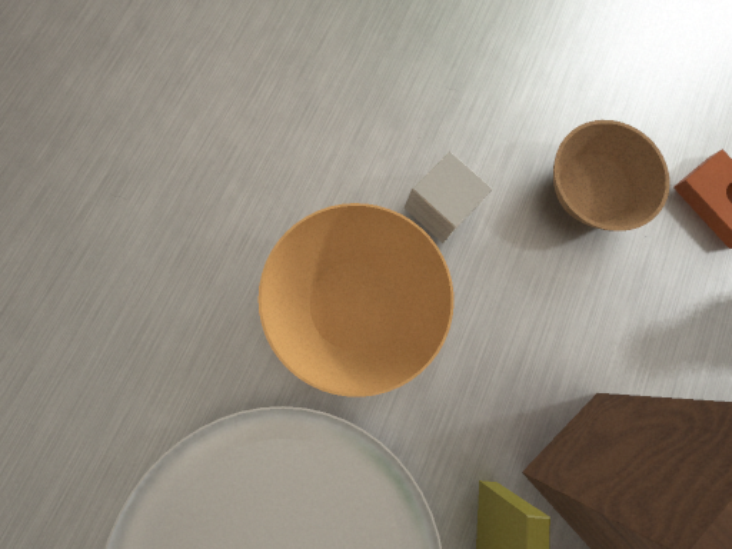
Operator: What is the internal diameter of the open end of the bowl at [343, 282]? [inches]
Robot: 4.6
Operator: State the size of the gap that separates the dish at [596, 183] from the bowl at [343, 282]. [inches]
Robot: 4.1
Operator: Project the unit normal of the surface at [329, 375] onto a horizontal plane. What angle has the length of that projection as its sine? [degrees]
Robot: 57
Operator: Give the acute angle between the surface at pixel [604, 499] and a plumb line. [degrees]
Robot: 0
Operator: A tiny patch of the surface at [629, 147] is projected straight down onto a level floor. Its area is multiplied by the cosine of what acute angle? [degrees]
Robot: 65
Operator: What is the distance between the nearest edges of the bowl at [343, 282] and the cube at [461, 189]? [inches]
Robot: 0.8
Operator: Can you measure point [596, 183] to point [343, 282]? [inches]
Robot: 8.3
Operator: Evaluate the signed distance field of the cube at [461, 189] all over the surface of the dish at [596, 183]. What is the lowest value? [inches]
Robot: 2.0
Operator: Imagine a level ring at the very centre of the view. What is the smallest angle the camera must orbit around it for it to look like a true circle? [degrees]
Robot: 12
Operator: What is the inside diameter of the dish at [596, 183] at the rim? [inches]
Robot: 3.1
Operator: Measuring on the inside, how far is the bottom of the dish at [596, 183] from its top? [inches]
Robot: 1.0
